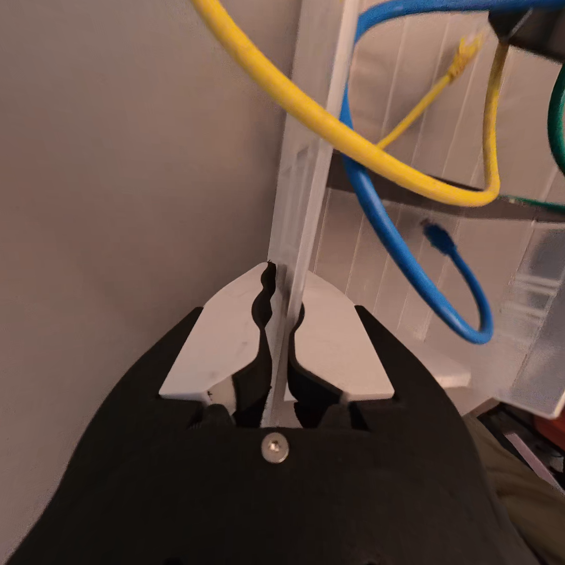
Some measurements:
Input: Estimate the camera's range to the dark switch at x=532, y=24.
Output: 10.5 centimetres
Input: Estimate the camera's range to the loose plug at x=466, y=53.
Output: 15.8 centimetres
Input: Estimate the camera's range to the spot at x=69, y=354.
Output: 17.3 centimetres
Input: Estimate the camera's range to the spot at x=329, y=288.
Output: 10.5 centimetres
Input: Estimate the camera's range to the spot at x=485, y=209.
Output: 17.5 centimetres
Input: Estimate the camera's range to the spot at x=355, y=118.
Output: 16.9 centimetres
